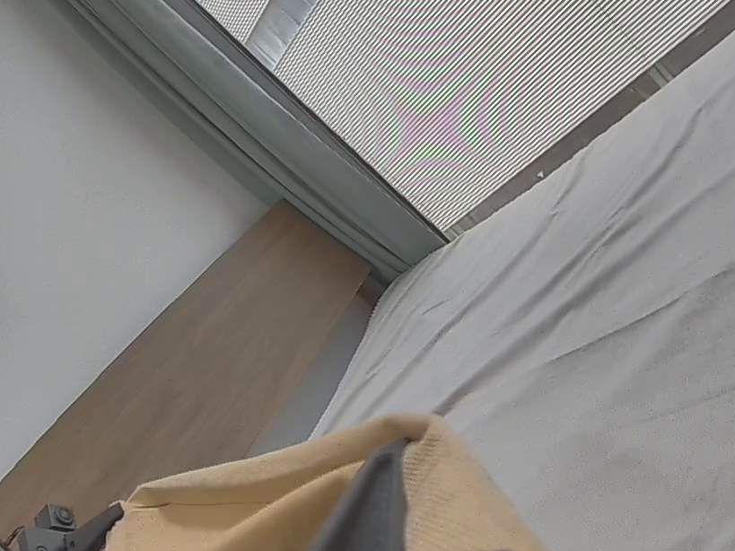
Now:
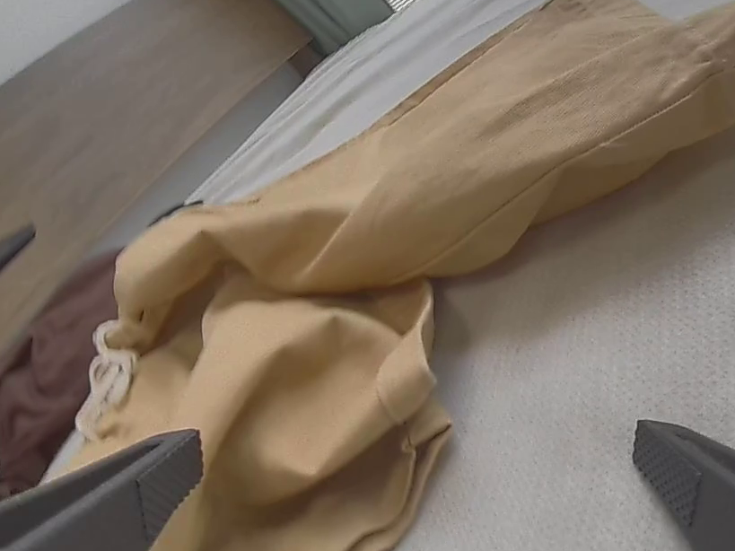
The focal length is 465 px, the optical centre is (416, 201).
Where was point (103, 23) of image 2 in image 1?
[194, 290]
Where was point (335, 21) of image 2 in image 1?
[390, 251]
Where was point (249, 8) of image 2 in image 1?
[314, 251]
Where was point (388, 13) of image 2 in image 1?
[438, 240]
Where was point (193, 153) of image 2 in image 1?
[293, 399]
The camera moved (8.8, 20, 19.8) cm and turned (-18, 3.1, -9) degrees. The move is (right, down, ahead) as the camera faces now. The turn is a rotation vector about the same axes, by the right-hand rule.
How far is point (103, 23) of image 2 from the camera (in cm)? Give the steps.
Match in image 1: (194, 290)
Lens distortion: too large to triangulate
Depth ≈ 95.4 cm
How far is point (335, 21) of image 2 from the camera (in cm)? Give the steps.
Match in image 1: (390, 251)
Lens distortion: too large to triangulate
Depth ≈ 130.4 cm
